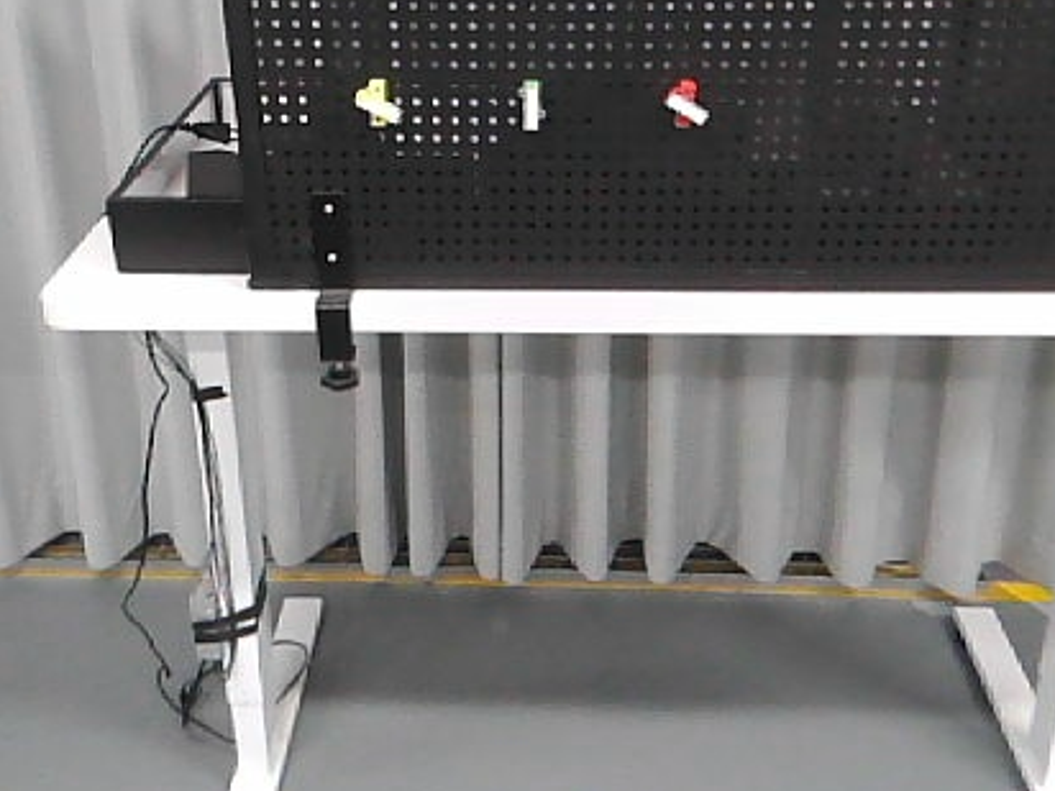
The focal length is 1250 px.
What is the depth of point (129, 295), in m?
1.109
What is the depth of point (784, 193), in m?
1.046
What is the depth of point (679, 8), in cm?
100.0
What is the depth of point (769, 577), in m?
2.023
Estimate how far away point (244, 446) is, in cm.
148.0
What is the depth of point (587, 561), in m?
2.050
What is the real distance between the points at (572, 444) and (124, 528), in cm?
75.5
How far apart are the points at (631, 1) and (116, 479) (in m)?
1.370
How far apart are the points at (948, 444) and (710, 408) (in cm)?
36.6
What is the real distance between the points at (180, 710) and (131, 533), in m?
0.355
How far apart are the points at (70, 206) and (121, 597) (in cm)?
64.5
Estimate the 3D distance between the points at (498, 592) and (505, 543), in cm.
10.6
